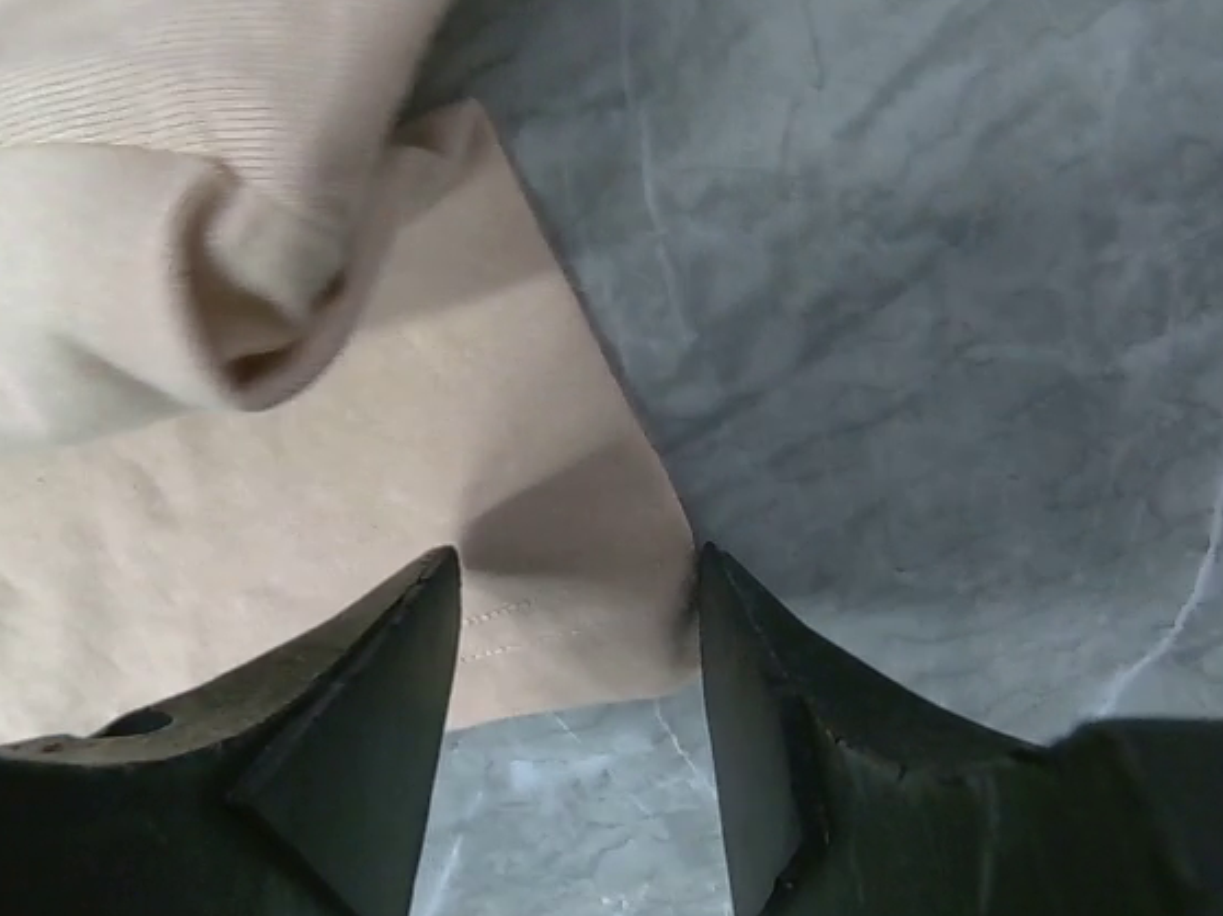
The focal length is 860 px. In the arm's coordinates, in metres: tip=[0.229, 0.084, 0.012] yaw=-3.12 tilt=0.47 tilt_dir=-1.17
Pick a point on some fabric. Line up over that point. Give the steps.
Fabric: at (158, 209)
Where the gripper would land: (583, 559)
Error right in the image ≈ -0.024 m
Error up in the image ≈ 0.069 m
Image right, in the arm's axes = (cos(yaw), sin(yaw)) = (cos(-3.12), sin(-3.12)) = (-1.000, -0.022)
Image up, in the arm's axes = (-sin(yaw), cos(yaw)) = (0.022, -1.000)
Move = error right × image right + error up × image up = -0.024 × (-1.000, -0.022) + 0.069 × (0.022, -1.000) = (0.026, -0.068) m
Target = tip + move = (0.229, 0.084) + (0.026, -0.068) = (0.255, 0.016) m
Length of the move = √(0.026² + (-0.068)²) = 0.073 m
Lined up before moving (within 0.02 m)? 0.073 ≥ 0.02, so no
